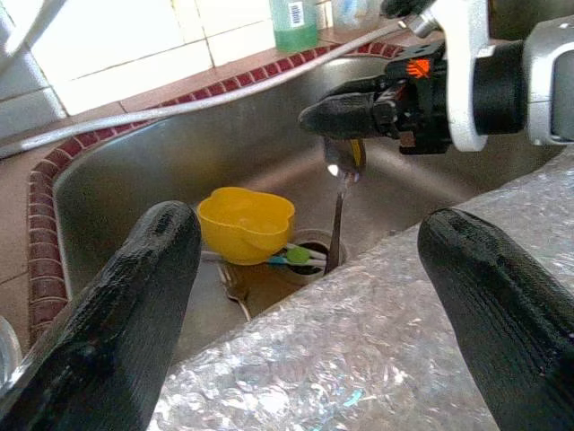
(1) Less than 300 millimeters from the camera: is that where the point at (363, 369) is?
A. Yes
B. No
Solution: A.
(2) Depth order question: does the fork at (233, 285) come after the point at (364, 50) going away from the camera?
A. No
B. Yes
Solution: A.
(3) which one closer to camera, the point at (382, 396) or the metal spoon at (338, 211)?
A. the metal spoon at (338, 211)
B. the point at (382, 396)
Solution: B.
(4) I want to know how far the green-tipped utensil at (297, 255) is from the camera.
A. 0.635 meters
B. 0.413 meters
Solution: B.
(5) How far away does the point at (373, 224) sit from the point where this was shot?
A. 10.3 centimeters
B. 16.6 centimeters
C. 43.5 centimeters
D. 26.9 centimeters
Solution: C.
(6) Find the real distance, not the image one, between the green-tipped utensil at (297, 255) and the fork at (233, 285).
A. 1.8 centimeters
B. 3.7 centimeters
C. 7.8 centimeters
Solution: C.
